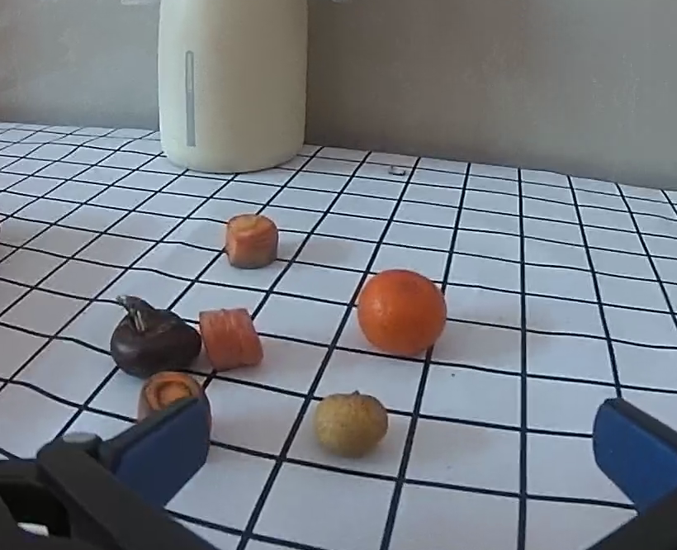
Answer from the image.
quick check: the point at (258,121) or the point at (387,376) closer to cam?
Answer:
The point at (387,376)
Straight-line distance, the point at (664,182) to the point at (258,121)? Round it.
Answer:
39 centimeters
Is the point at (566,151) nearer the camera than the point at (321,504), or is it the reverse?
Answer:
The point at (321,504)
For this image, determine the depth of the point at (579,348). Round it.
Answer:
31 centimeters
Depth of the point at (163,109) from the viewer? Round it.
Answer:
52 centimeters
In this picture, how far from the camera is the point at (664,182)? Round it.
Answer:
54 centimeters
Determine the distance from the point at (387,376) to the point at (321,504). Round it.
Answer:
9 centimeters
